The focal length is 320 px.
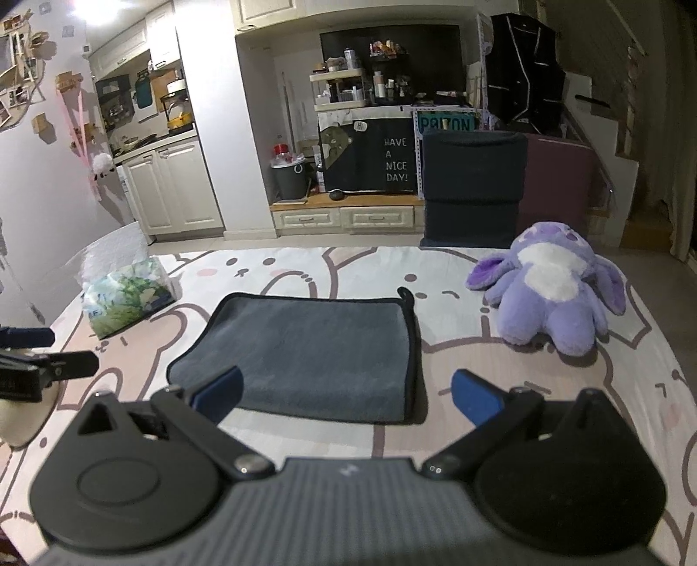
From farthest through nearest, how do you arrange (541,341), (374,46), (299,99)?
(299,99) → (374,46) → (541,341)

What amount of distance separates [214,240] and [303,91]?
134.2 centimetres

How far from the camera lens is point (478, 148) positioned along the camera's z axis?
3.073 ft

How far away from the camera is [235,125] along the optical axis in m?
1.809

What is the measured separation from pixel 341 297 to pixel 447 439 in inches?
10.31

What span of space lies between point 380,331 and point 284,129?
89.28 inches

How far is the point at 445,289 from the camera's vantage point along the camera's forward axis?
461mm

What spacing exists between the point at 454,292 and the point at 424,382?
0.544 ft

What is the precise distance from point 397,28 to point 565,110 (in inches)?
46.86

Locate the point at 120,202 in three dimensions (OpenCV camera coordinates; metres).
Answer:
(-0.895, -0.371, 1.010)

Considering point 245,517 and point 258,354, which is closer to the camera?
point 245,517

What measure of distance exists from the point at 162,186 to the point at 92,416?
2.739 metres

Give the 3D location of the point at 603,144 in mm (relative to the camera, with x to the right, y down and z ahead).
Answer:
(1580, -937, 1367)

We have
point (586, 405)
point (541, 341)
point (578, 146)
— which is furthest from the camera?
point (578, 146)

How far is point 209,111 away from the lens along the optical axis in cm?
175.9

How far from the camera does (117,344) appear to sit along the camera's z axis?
44.8cm

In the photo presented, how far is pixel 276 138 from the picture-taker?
2.112m

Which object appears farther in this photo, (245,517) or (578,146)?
(578,146)

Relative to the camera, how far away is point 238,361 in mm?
378

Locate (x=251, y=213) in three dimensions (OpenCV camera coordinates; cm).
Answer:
(-69.9, -59.7, 223.1)

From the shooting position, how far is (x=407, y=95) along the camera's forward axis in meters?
1.662

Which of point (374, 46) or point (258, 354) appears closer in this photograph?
point (258, 354)

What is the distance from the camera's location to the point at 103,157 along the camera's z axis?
832mm
